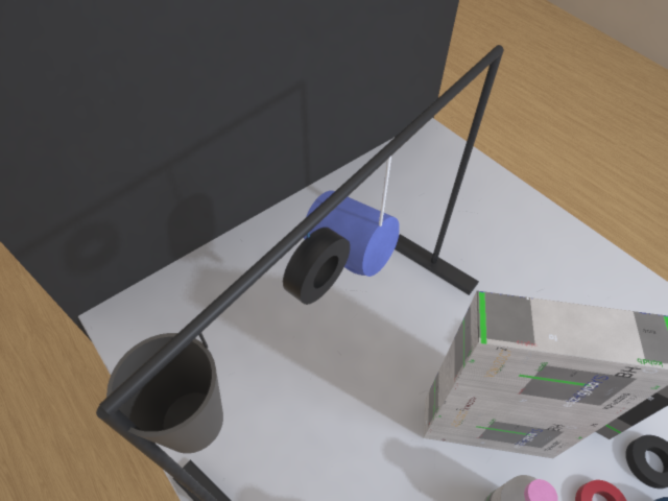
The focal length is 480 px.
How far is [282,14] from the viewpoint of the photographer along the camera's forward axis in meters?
0.648

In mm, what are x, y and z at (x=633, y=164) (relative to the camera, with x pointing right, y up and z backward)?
(1446, 417, -2319)

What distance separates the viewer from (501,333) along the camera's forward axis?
0.423 metres

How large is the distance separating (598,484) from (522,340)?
13.32 inches

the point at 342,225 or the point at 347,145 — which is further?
the point at 347,145

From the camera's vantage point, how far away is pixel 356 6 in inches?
28.51

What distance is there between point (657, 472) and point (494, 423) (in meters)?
0.246

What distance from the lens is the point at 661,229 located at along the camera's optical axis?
6.827 ft

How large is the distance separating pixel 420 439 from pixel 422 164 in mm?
546

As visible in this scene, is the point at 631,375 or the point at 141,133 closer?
the point at 631,375

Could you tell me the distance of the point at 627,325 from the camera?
0.429m

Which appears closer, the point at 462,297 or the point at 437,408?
the point at 437,408

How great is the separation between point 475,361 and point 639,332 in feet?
0.471

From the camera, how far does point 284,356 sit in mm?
730

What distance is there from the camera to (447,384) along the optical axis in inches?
21.10

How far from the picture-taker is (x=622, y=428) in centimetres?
62.5

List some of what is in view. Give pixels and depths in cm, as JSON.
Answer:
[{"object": "cup", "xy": [173, 396], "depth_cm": 39.3}, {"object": "box", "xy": [543, 373], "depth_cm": 44.5}]

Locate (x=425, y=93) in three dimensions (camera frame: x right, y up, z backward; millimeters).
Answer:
(190, 326, -996)
